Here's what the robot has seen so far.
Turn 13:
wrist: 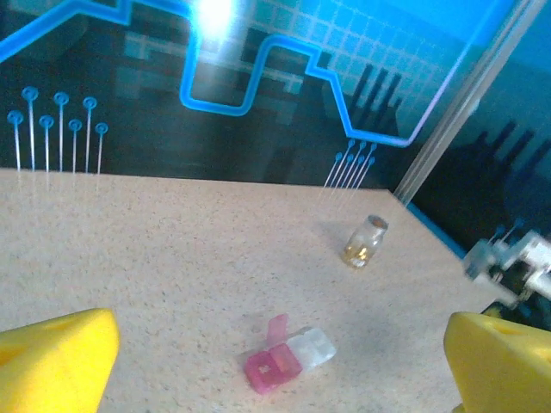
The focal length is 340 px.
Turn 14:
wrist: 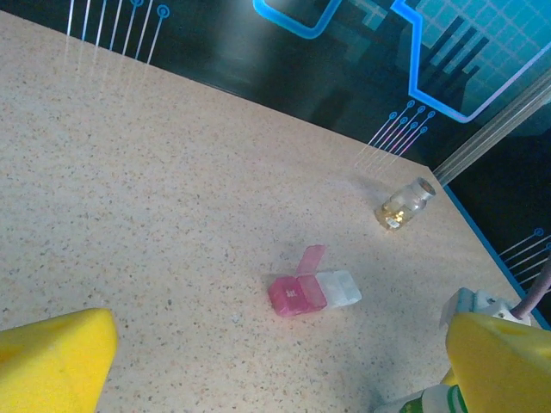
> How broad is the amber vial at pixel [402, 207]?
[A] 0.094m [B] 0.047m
[B] 0.047m
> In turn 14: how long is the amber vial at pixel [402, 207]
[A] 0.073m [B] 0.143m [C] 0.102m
[C] 0.102m
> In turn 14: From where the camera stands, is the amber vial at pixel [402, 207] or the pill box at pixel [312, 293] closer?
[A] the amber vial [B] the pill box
[B] the pill box
